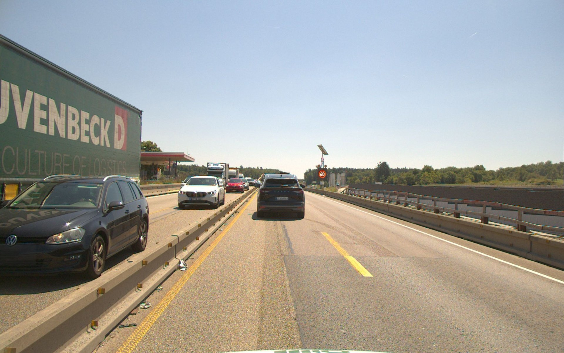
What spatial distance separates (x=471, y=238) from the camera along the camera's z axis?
1312 cm

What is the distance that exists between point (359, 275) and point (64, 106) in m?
8.72

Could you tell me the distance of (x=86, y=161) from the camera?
13678 mm

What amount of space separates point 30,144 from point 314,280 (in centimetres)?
719

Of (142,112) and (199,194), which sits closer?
(142,112)

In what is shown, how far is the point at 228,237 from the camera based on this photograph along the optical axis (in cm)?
1201

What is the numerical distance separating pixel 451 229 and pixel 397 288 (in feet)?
28.1

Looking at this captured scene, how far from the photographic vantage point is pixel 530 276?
7906 millimetres

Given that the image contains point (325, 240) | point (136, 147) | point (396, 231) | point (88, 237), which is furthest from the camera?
point (136, 147)

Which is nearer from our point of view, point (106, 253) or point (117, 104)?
point (106, 253)

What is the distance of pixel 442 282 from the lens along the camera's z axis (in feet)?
23.5

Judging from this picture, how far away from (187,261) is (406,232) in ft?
25.1

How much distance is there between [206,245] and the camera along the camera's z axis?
10.6 meters

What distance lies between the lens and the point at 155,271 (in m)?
6.51

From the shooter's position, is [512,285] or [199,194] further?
[199,194]

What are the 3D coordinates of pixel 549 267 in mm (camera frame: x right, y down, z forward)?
(4970, 1699, 8979)

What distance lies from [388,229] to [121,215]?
8.99m

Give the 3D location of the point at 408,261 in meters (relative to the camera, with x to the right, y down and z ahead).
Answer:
(2.30, 1.56, 8.92)

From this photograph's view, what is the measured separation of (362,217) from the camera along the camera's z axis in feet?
62.8

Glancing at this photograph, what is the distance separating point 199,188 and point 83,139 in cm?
1005

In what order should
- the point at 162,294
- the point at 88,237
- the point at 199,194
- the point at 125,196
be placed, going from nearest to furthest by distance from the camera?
the point at 162,294
the point at 88,237
the point at 125,196
the point at 199,194

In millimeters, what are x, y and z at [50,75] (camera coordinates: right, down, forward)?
(-5599, -2208, 11251)

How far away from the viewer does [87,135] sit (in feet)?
44.5
